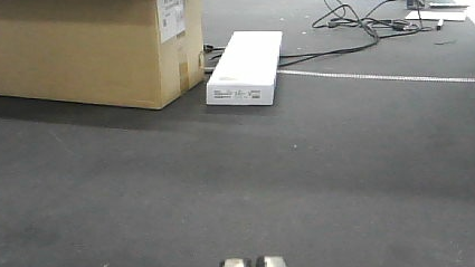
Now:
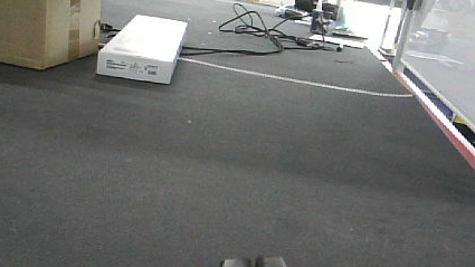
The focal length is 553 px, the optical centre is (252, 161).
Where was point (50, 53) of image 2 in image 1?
[166, 92]
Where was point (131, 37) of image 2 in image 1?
[232, 61]
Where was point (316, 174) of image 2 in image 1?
[422, 191]
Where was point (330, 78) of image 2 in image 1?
[430, 68]
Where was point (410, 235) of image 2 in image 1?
out of view
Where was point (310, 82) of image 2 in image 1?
[409, 77]
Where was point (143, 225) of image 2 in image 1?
hidden
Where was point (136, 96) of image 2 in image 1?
[245, 124]
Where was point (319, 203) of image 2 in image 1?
[426, 225]
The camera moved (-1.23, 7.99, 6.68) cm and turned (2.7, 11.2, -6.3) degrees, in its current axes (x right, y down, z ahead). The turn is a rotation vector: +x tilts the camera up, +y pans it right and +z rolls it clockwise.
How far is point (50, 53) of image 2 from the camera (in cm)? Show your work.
Match in image 1: (166, 92)
Lens distortion: small
Corrected for the turn = (166, 92) rotated by (-2.7, -11.2, 6.3) degrees = (59, 100)
Parallax in y = 100 - 53 = 47 px
Pixels from centre = 100 - 161 = -61 px
Depth = (focal length * move down - pixels from centre * move ahead) / parallax = (553 * 7.99 - (-61) * 6.68) / 47 = (4418.47 - (-407.48)) / 47 = 4825.95 / 47 = 102.7 cm
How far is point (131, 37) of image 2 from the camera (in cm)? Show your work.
Match in image 1: (232, 61)
Lens distortion: small
Corrected for the turn = (232, 61) rotated by (-2.7, -11.2, 6.3) degrees = (132, 78)
Parallax in y = 78 - 37 = 41 px
Pixels from centre = 78 - 161 = -83 px
Depth = (focal length * move down - pixels from centre * move ahead) / parallax = (553 * 7.99 - (-83) * 6.68) / 41 = (4418.47 - (-554.44)) / 41 = 4972.91 / 41 = 121.3 cm
